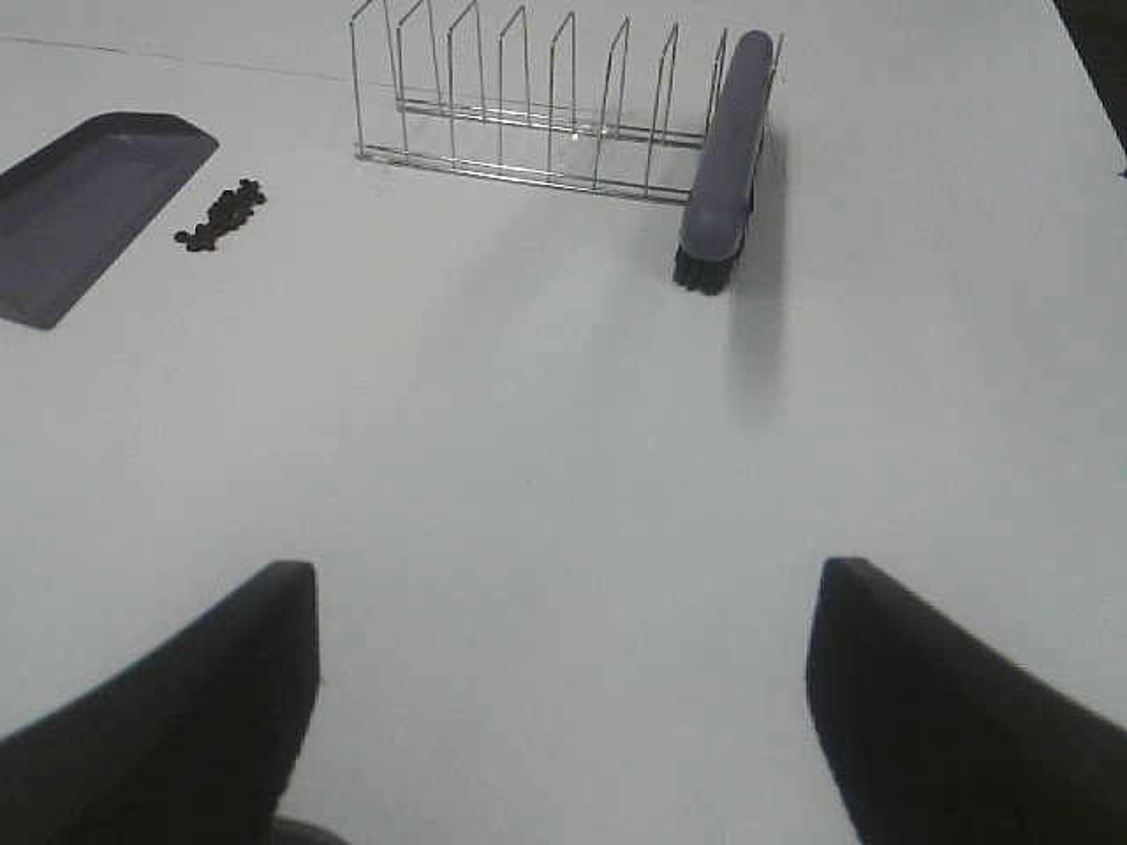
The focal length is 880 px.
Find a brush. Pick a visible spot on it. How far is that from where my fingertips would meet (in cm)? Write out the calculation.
Where the fingertips would meet: at (565, 620), depth ~ 12.0 cm
Brush: at (722, 159), depth ~ 51.1 cm
Forward = object depth - fingertip depth = 51.1 - 12.0 = 39.1 cm
Right of the fingertips ~ 9.2 cm
Down from the fingertips ~ -16.6 cm
Total distance = sqrt(forward**2 + right**2 + down**2) = sqrt(39.1**2 + 9.2**2 + (-16.6)**2) = 43.5 cm
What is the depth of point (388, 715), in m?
0.365
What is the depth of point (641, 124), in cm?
71.2
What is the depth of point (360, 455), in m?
0.458
